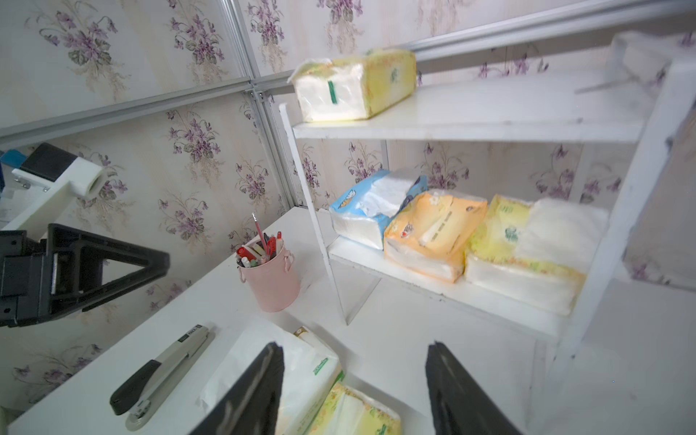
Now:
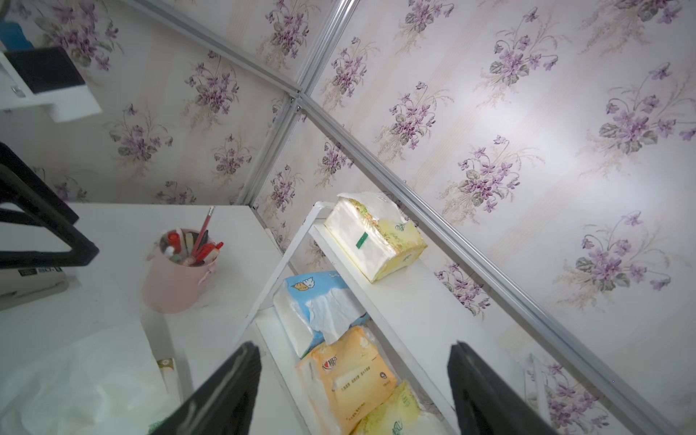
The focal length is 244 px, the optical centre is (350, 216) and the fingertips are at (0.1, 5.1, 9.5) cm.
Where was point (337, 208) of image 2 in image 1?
[299, 94]
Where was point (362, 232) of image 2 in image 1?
[327, 86]
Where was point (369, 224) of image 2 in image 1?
[328, 73]
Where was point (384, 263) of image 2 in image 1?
[361, 85]
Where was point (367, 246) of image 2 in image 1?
[339, 91]
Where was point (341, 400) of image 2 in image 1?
[435, 247]
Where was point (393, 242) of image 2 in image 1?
[356, 60]
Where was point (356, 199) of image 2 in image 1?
[302, 67]
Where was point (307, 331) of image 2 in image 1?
[369, 222]
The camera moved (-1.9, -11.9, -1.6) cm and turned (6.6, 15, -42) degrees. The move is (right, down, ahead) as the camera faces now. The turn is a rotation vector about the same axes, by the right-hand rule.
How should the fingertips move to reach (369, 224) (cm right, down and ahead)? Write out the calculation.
In image 1: (328, 73)
Lens distortion: small
With the camera's turn undone = (328, 73) rotated by (-6.6, -15, 42) degrees = (359, 105)
Shift in y = 105 − 224 = -119 px
Pixels from centre = 105 − 216 = -111 px
Depth = (focal length × move down − pixels from centre × move ahead) ÷ shift = (244 × (-11.9) − (-111) × (-1.6)) ÷ (-119) = (-2903.6 − 177.6) ÷ (-119) = -3081.2 ÷ (-119) = 25.9 cm
Right of the camera = (x − centre x) × depth ÷ focal length = (369 − 350) × 25.9 ÷ 244 = 2.0 cm
Down from the camera = (y − centre y) × depth ÷ focal length = (224 − 216) × 25.9 ÷ 244 = 0.8 cm
Offset = (right, down, depth) − fingertips = (2.0, 0.8, 25.9) − (0.1, 5.1, 9.5) = (1.9, -4.3, 16.4) cm
Between the fingers? no
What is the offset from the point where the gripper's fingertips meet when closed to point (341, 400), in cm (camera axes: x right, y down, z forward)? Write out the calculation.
In image 1: (435, 247)
Lens distortion: small, but non-square pixels can throw off triangulation
Depth ≈ 30.3 cm
Right of the camera ≈ -1.1 cm
Down from the camera ≈ 21.3 cm
Offset = (right, down, depth) − fingertips = (-1.1, 21.3, 30.3) − (0.1, 5.1, 9.5) = (-1.2, 16.2, 20.8) cm
Between the fingers? no
